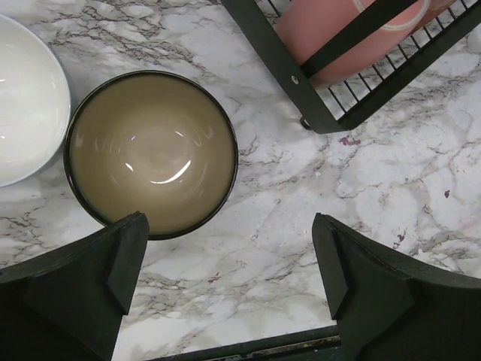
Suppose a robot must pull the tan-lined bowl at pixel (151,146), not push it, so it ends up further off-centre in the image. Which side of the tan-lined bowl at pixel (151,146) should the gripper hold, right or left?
left
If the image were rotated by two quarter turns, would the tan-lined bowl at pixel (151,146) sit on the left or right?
right
